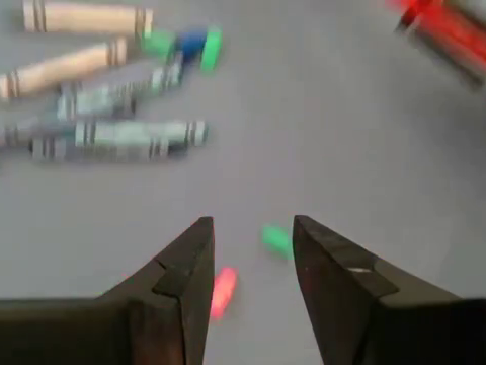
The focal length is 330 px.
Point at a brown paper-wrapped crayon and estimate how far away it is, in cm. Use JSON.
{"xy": [51, 16], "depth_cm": 20.2}
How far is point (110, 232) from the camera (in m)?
0.192
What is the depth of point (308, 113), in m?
0.233
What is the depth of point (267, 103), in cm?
22.8
